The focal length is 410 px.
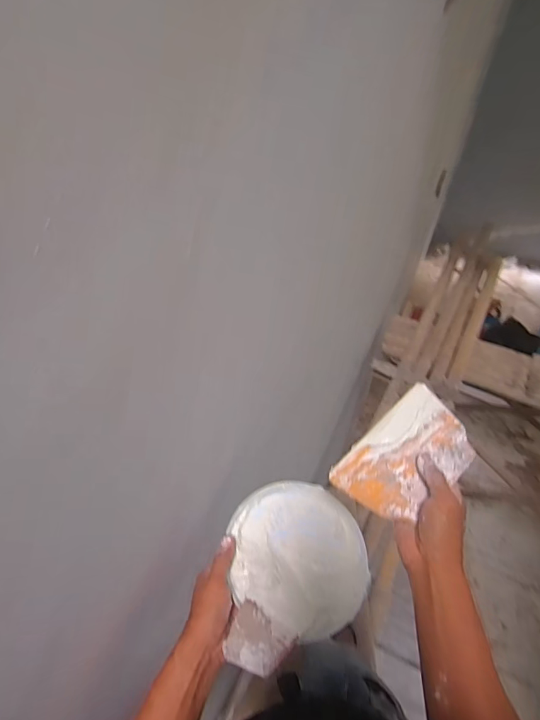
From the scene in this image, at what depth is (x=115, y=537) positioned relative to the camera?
365 mm

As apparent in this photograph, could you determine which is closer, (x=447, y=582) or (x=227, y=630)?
(x=447, y=582)

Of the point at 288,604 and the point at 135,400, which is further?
the point at 288,604

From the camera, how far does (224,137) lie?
1.012 ft

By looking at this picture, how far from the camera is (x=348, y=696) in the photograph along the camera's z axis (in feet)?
1.896

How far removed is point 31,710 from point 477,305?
2010mm

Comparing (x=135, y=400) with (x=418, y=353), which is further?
(x=418, y=353)

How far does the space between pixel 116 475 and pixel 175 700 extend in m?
0.258

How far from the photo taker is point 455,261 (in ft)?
7.047

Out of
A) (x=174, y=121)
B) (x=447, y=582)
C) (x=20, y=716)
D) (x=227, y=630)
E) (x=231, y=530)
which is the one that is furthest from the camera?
(x=231, y=530)

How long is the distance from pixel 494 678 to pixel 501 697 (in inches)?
0.55

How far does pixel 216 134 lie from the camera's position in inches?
11.83

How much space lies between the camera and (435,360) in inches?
69.87

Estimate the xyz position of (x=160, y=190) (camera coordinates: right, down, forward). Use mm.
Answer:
(-73, -113, 270)

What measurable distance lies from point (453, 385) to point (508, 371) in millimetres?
267

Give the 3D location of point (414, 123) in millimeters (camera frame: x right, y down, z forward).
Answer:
(481, -786, 1372)

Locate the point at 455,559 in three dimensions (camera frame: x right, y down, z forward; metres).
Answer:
(0.185, 0.199, 0.414)

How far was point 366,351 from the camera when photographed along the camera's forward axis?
1.811 meters

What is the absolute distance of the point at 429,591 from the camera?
16.16 inches

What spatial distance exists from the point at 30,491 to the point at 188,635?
29.6 cm

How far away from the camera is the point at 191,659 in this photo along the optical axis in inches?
16.92

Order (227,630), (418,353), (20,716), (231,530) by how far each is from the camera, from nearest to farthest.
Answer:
(20,716) → (227,630) → (231,530) → (418,353)

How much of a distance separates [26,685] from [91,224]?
1.098ft
